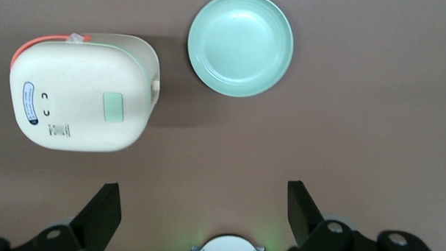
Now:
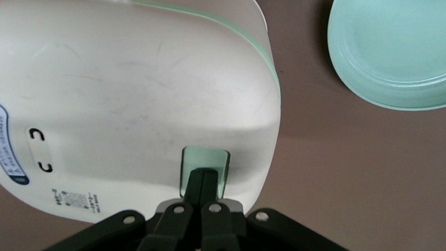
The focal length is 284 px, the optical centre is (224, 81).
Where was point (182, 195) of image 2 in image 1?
[105, 118]
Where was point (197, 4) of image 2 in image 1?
[109, 43]
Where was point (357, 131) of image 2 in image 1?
[228, 116]
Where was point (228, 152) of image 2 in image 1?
[121, 94]
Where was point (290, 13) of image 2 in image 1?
[173, 51]
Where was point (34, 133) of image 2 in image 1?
[43, 95]
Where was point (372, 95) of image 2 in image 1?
[224, 90]
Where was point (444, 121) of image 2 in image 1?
[273, 103]
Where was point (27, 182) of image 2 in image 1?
[37, 123]
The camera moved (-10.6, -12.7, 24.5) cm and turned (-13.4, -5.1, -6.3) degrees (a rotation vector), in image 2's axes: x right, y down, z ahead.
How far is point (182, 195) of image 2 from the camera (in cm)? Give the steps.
Match in image 1: (105, 118)
Lens distortion: small
Without the rotation = (105, 118) rotated by (13.4, 5.1, 6.3) degrees = (134, 40)
Disparity in y = 40 - 195 = -155 px
Pixels from centre = 40 - 81 = -41 px
Depth = (focal length × move down - pixels from centre × move ahead) / disparity = (284 × (-12.7) - (-41) × 24.5) / (-155) = (-3606.8 - (-1004.5)) / (-155) = -2602.3 / (-155) = 16.8 cm
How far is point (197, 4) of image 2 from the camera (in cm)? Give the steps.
Match in image 1: (109, 43)
Lens distortion: small
Without the rotation = (109, 43) rotated by (13.4, 5.1, 6.3) degrees = (140, -37)
Disparity in x = 140 - 197 = -57 px
Pixels from centre = 140 - 224 = -84 px
Depth = (focal length × move right - pixels from centre × move ahead) / disparity = (284 × (-10.6) - (-84) × 24.5) / (-57) = (-3010.4 - (-2058)) / (-57) = -952.4 / (-57) = 16.7 cm
